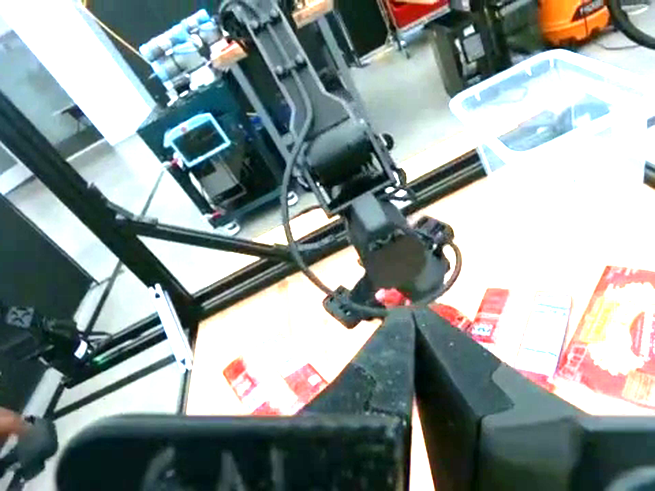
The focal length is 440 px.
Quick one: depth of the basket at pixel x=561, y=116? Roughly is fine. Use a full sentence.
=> The range from the camera to the basket at pixel x=561, y=116 is 67 centimeters.
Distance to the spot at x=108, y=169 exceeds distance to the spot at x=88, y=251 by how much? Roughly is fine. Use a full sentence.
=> How much farther the spot at x=108, y=169 is than the spot at x=88, y=251 from the camera: 133 centimeters.
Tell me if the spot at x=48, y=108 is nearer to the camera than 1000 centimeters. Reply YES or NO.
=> YES
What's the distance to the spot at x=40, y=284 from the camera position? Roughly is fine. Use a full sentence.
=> The spot at x=40, y=284 appears at a camera distance of 298 centimeters.
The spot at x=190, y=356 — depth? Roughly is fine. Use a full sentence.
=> The spot at x=190, y=356 is at a depth of 74 centimeters.
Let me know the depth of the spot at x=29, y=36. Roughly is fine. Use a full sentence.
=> The spot at x=29, y=36 appears at a camera distance of 461 centimeters.
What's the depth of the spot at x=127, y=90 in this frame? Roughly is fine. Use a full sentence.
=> The camera is separated from the spot at x=127, y=90 by 495 centimeters.
